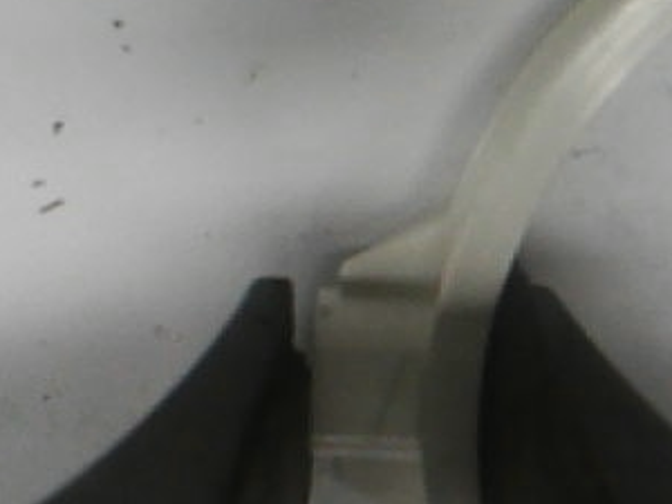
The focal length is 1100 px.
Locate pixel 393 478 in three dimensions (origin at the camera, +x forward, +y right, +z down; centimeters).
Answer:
(12.8, 0.7, 2.5)

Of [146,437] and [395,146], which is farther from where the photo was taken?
[395,146]

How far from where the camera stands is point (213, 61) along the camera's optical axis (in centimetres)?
12.4

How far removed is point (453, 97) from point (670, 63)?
2.5cm

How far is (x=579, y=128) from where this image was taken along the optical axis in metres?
0.12

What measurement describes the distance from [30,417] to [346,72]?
0.06 m

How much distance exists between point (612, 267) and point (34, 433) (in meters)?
0.07

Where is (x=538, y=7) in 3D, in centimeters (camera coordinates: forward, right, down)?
(12.1, 2.3, -2.8)

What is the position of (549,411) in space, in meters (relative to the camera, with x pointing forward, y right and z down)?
(0.099, 0.019, 0.014)

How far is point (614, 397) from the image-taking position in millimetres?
97

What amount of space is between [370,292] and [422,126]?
0.02 m

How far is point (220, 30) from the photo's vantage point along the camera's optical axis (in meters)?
0.12

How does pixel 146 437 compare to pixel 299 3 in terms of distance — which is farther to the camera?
pixel 299 3

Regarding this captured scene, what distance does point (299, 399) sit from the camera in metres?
0.12

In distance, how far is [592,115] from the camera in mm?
118

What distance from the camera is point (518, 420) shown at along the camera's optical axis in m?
0.11

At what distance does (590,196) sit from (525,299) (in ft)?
0.06

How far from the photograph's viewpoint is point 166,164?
12.7 cm

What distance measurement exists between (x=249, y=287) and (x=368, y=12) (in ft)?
0.11

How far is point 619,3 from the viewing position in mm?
115
